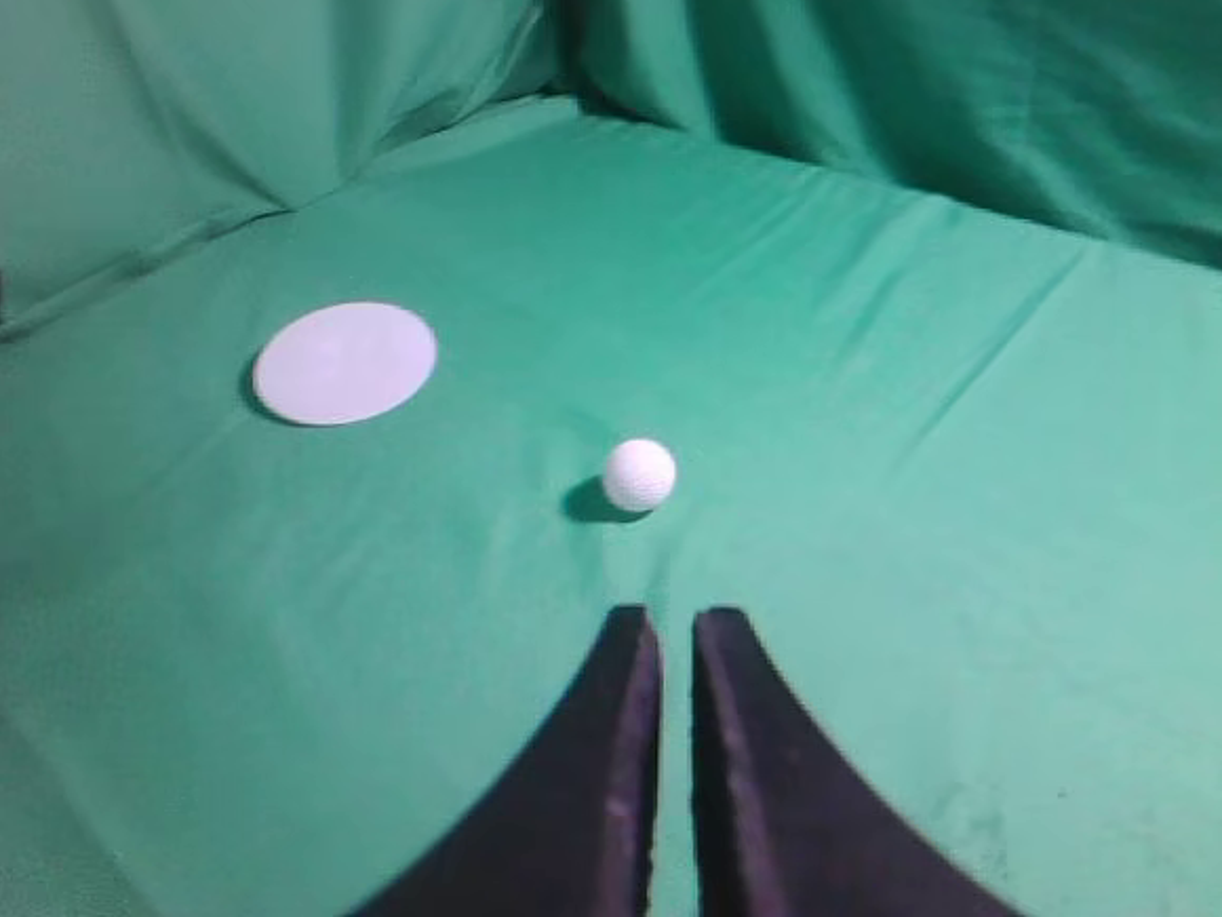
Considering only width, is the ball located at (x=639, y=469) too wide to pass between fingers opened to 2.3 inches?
No
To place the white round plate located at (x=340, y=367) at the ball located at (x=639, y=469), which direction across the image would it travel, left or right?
right
